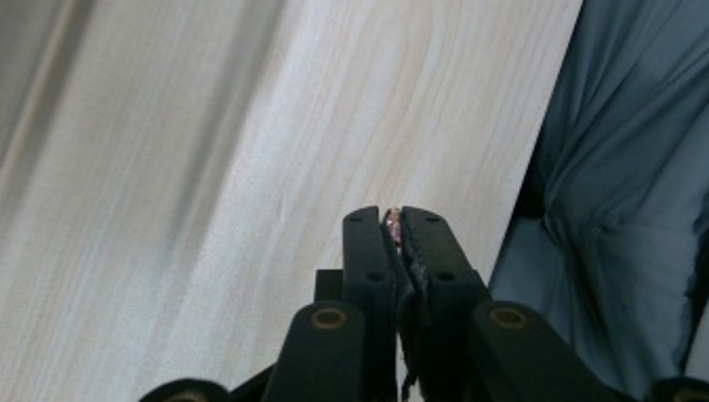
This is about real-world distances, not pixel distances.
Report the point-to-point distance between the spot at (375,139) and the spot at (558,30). 8.1 centimeters
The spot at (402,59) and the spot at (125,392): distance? 16.0 centimeters
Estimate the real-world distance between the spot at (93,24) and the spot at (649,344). 25.4 centimeters
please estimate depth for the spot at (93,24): 17.4 centimeters
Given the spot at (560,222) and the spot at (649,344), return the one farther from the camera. The spot at (560,222)
